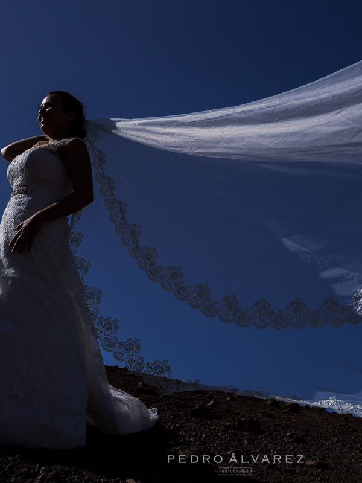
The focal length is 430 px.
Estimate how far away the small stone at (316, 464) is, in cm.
256.6
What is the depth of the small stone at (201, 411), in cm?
344.1
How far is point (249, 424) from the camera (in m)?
3.172
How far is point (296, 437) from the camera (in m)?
3.078
